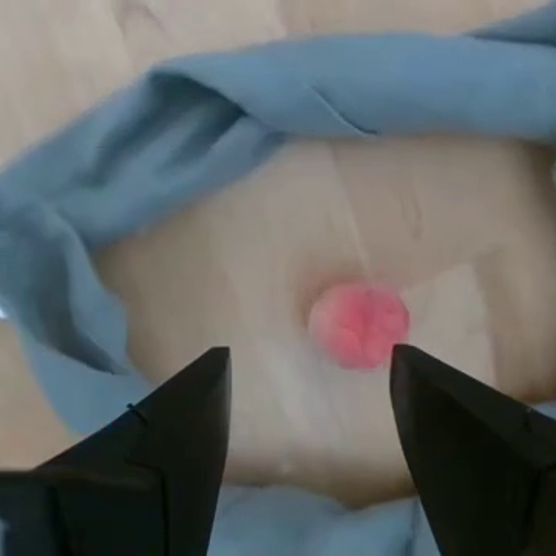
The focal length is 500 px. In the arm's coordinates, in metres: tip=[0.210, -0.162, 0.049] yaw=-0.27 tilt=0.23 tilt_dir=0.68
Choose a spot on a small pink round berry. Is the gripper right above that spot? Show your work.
Small pink round berry: pixel (359, 323)
Where the gripper would land: (266, 305)
Offset right in the image ≈ 0.028 m
Offset up in the image ≈ -0.004 m
Image right, in the arm's axes = (cos(yaw), sin(yaw)) = (cos(-0.27), sin(-0.27)) = (0.964, -0.267)
Image up, in the arm's axes = (-sin(yaw), cos(yaw)) = (0.267, 0.964)
Move = offset right × image right + offset up × image up = 0.028 × (0.964, -0.267) + (-0.004) × (0.267, 0.964) = (0.026, -0.011) m
New position = tip + move = (0.210, -0.162) + (0.026, -0.011) = (0.236, -0.173) m
Length of the move = √(0.026² + (-0.011)²) = 0.028 m
Lined up (within 0.02 m)? 0.028 ≥ 0.02, so no
